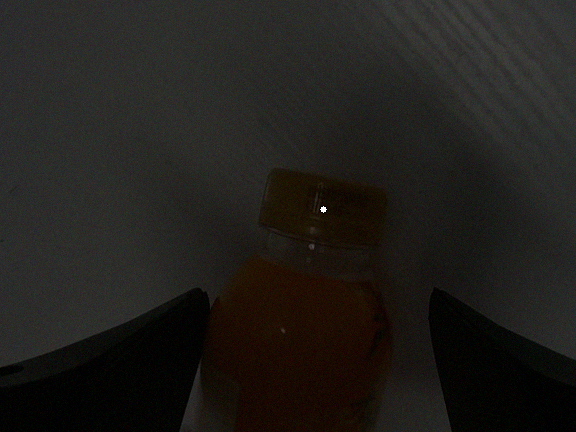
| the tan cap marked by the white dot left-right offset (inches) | 0.1 to the right |
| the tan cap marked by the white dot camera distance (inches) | 4.5 |
